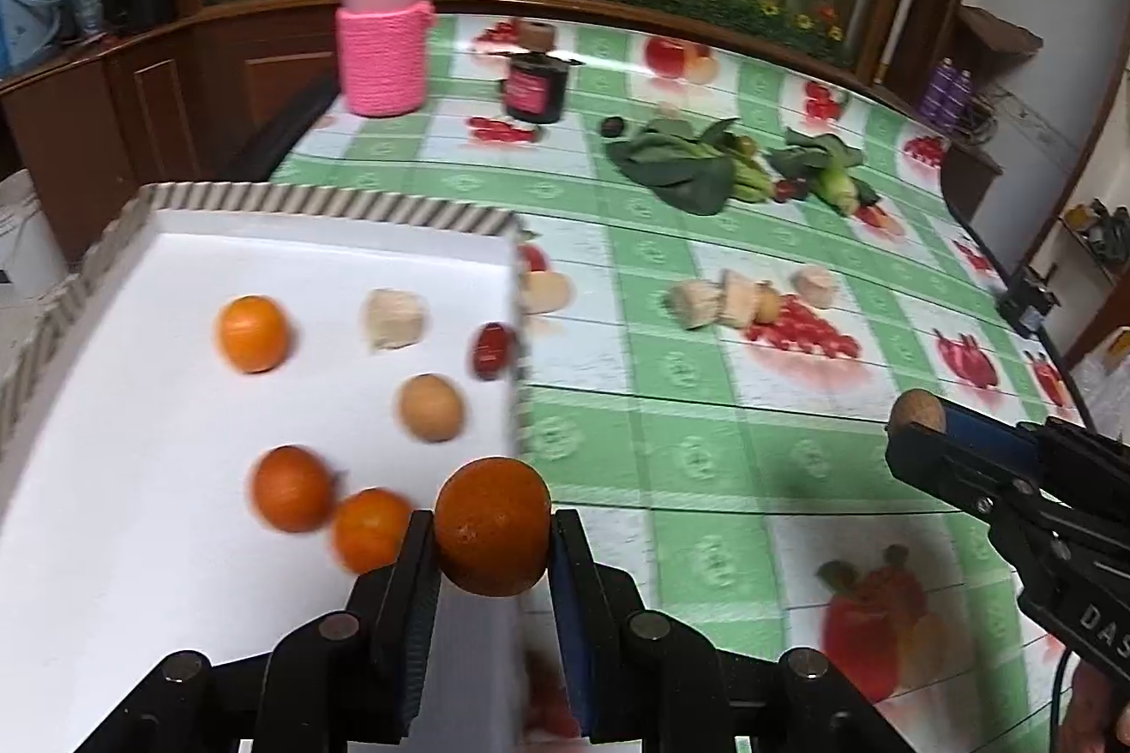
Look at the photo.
In terms of real-world dimensions, which object is larger, the orange near 491,517 or the pink knitted jar near 381,50?
a. the orange
b. the pink knitted jar

b. the pink knitted jar

Centring the pink knitted jar near 381,50 horizontally in the frame: does it need to travel right or left?
a. left
b. right

b. right

Can you tell me if the tray near 100,540 is right or left of the orange near 491,517 in this shot?
a. left
b. right

a. left

Toward the orange near 491,517, does the dark jar near 534,88 need to move up or down in the image?
a. up
b. down

b. down

